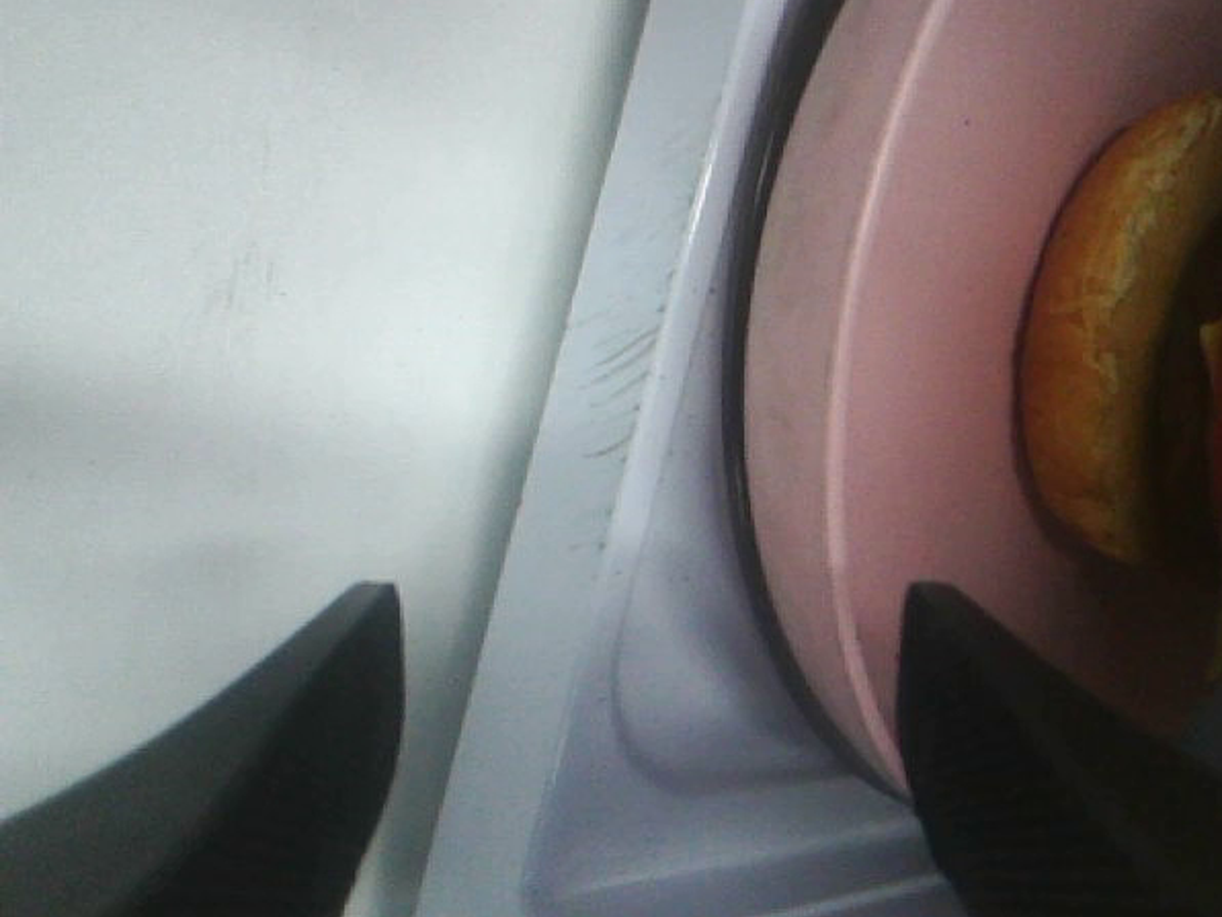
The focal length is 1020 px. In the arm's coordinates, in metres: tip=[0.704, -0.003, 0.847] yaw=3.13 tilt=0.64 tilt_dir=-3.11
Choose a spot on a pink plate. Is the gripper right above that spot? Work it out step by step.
Pink plate: pixel (763, 304)
Spot straight below the gripper: (357, 426)
Gap right in the picture ≈ 0.038 m
Gap up in the picture ≈ 0.031 m
Picture right, in the arm's axes = (cos(yaw), sin(yaw)) = (cos(3.13), sin(3.13)) = (-1.000, 0.012)
Picture up, in the arm's axes = (-sin(yaw), cos(yaw)) = (-0.012, -1.000)
Move = gap right × picture right + gap up × picture up = 0.038 × (-1.000, 0.012) + 0.031 × (-0.012, -1.000) = (-0.038, -0.031) m
Goal = tip + move = (0.704, -0.003) + (-0.038, -0.031) = (0.666, -0.034) m
Distance to move = √((-0.038)² + (-0.031)²) = 0.049 m
Lined up (within 0.02 m)? 0.049 ≥ 0.02, so no
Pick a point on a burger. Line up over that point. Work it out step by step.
Burger: pixel (1116, 386)
Spot straight below the gripper: (357, 426)
Gap right in the picture ≈ 0.124 m
Gap up in the picture ≈ 0.003 m
Picture right, in the arm's axes = (cos(yaw), sin(yaw)) = (cos(3.13), sin(3.13)) = (-1.000, 0.012)
Picture up, in the arm's axes = (-sin(yaw), cos(yaw)) = (-0.012, -1.000)
Move = gap right × picture right + gap up × picture up = 0.124 × (-1.000, 0.012) + 0.003 × (-0.012, -1.000) = (-0.124, -0.002) m
Goal = tip + move = (0.704, -0.003) + (-0.124, -0.002) = (0.580, -0.005) m
Distance to move = √((-0.124)² + (-0.002)²) = 0.124 m
Lined up already (within 0.02 m)? 0.124 ≥ 0.02, so no
